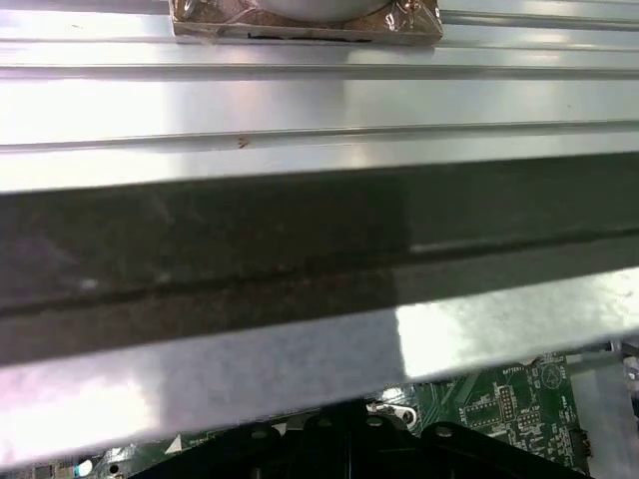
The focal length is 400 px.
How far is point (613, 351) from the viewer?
234 millimetres

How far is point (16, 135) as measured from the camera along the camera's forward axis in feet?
0.63

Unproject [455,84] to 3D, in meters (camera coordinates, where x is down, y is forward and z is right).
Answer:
(-0.102, 0.250, 0.088)

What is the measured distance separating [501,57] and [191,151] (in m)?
0.21

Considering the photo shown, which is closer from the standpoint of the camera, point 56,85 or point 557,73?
point 56,85

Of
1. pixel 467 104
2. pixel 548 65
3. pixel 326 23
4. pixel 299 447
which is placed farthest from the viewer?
pixel 548 65

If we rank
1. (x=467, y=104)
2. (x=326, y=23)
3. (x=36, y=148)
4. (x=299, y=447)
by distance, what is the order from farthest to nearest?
(x=467, y=104) > (x=326, y=23) > (x=36, y=148) > (x=299, y=447)

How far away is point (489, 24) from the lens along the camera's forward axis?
26.5 cm

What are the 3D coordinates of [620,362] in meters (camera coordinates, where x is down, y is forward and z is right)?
(0.071, 0.233, 0.181)

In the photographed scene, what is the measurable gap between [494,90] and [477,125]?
3.1cm

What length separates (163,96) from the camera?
0.693 ft

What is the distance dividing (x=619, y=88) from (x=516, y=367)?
22.2cm

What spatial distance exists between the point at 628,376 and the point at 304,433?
0.744ft

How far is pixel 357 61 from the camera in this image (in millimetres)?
239

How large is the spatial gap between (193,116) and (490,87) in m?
0.19

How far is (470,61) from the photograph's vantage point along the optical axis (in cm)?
25.6

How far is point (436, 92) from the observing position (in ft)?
0.81

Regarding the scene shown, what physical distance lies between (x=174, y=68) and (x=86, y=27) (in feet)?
0.16

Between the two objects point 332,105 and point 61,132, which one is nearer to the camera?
point 61,132

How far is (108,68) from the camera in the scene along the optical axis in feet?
0.68

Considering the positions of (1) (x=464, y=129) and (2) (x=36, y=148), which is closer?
(2) (x=36, y=148)

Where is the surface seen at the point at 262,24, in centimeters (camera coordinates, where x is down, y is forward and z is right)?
(-12.0, 21.5, -3.0)

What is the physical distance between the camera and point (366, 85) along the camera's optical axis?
237mm
